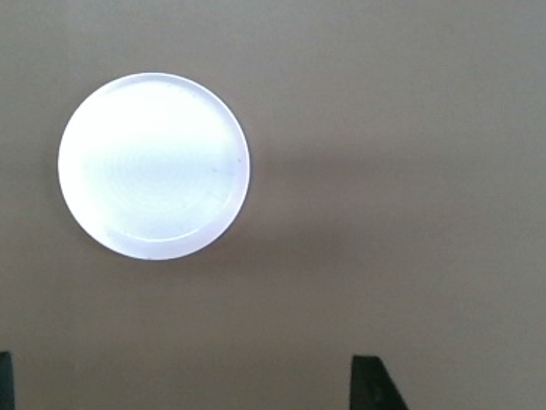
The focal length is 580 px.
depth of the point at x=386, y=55 0.563 m
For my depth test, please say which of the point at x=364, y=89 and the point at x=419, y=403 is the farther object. the point at x=419, y=403
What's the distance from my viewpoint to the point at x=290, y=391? 0.645 m
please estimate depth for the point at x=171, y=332 0.614 m
